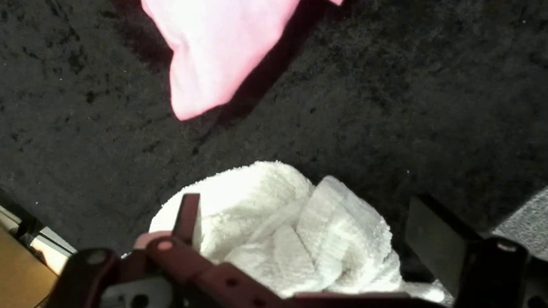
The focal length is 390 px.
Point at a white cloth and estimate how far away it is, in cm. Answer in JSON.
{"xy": [300, 233], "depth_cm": 17.2}
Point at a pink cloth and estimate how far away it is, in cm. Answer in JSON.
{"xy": [218, 4], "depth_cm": 18.2}
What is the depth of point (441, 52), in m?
0.20
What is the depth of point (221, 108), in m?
0.24
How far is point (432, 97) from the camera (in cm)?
21.0
